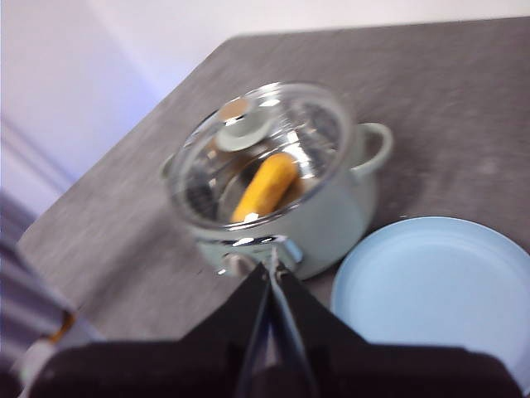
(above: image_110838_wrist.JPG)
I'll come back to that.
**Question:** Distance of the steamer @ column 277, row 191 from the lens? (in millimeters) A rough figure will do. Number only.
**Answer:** 479

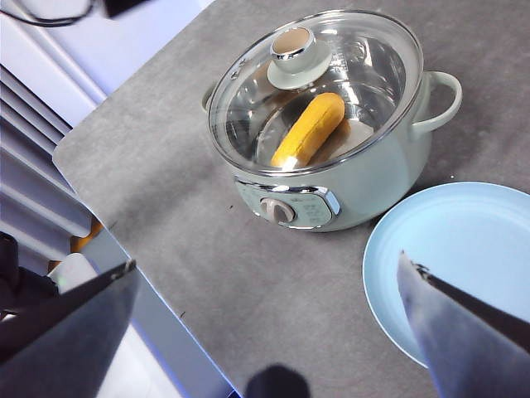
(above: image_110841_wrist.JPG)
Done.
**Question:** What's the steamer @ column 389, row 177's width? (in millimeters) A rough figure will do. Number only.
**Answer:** 246

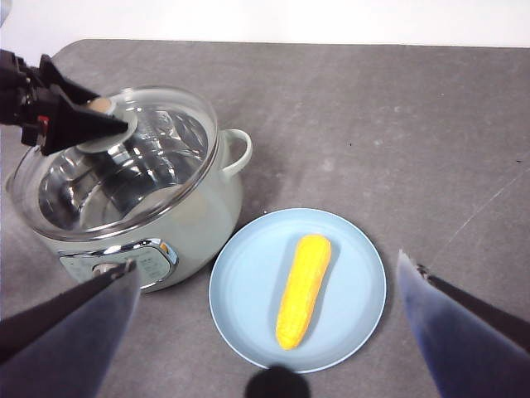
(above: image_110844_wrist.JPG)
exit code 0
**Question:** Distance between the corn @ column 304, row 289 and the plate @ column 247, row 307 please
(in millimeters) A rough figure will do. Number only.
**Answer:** 76

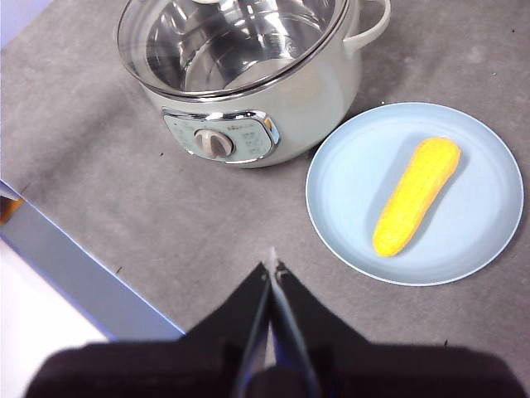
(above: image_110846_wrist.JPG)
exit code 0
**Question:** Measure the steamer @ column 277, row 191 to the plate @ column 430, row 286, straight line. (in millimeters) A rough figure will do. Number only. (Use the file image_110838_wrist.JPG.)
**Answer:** 207

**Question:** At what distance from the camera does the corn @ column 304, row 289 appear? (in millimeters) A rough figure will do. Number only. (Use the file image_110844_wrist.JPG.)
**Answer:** 398

